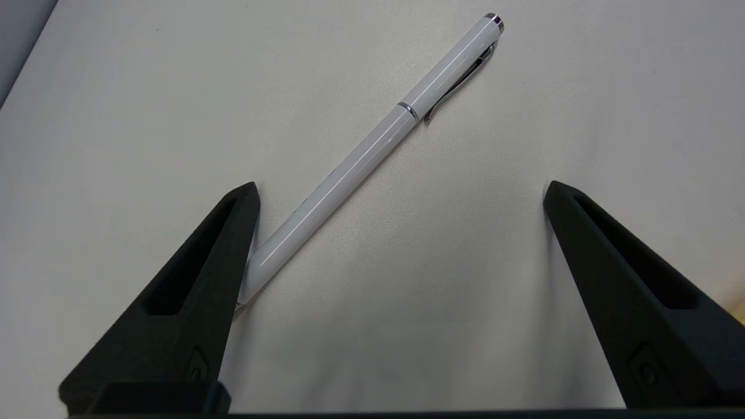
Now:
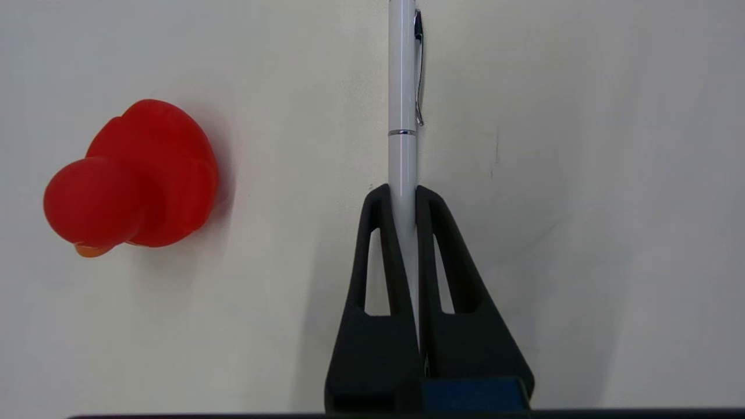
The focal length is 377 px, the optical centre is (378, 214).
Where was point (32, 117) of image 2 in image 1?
out of view
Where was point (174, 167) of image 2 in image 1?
out of view
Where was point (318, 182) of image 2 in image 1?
out of view
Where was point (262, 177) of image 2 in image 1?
out of view
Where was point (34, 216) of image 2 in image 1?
out of view
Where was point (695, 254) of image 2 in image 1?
out of view
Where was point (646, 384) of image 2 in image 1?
out of view
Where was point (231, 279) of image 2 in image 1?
out of view
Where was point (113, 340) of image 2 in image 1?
out of view
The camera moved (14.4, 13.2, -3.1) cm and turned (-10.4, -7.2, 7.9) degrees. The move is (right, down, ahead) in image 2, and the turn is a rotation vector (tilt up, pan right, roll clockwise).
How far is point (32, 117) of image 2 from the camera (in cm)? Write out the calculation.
Same point in image 1: out of view, so can't triangulate
Depth ≈ 15.2 cm
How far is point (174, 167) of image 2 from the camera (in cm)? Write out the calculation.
Same point in image 1: out of view, so can't triangulate
Depth ≈ 12.3 cm
